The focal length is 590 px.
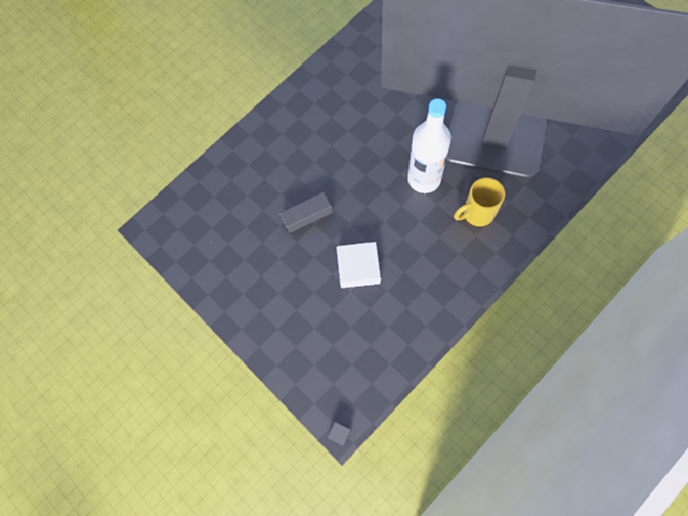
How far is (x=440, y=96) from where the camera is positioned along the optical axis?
130.5 cm

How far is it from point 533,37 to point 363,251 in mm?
533

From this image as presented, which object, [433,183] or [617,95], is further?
[433,183]

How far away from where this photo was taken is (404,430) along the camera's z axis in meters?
2.104

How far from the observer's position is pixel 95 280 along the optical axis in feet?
7.668

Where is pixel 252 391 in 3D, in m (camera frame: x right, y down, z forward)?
(-0.338, 0.493, 2.170)

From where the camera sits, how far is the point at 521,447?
58.29 inches

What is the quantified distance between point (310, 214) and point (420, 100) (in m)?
0.406

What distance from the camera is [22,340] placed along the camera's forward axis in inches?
89.50

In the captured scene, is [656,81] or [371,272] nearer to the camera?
[656,81]

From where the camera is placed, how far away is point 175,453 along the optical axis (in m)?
2.114

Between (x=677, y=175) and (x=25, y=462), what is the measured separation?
269.7 cm

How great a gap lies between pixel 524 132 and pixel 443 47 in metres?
0.359

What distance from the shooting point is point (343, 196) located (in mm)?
1387

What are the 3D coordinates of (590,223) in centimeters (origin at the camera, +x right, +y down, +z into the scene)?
(94.3, -13.2, 231.1)

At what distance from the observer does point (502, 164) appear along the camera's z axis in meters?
1.381

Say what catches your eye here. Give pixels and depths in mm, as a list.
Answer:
- monitor (540,68): 1139 mm
- mug (484,197): 1354 mm
- block (306,212): 1336 mm
- bottle (429,149): 1196 mm
